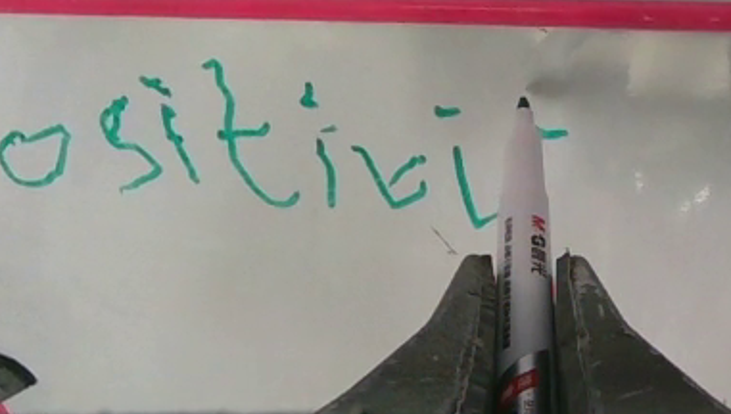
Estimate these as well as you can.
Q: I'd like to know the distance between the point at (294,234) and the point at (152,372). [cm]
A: about 9.1 cm
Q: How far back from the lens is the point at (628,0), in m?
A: about 0.174 m
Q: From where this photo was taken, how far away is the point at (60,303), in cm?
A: about 29.1 cm
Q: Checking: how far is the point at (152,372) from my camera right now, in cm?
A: about 30.1 cm
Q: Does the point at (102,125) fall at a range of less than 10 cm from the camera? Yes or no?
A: no
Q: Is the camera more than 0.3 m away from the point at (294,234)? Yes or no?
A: no
